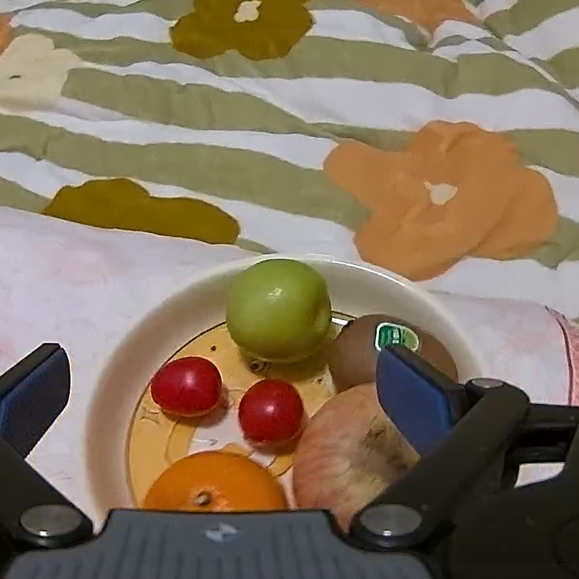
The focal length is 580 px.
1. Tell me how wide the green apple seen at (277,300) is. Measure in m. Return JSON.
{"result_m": 0.052}
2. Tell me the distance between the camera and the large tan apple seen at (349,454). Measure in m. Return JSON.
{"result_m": 0.198}
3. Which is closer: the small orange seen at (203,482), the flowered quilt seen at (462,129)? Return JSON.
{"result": "small orange"}
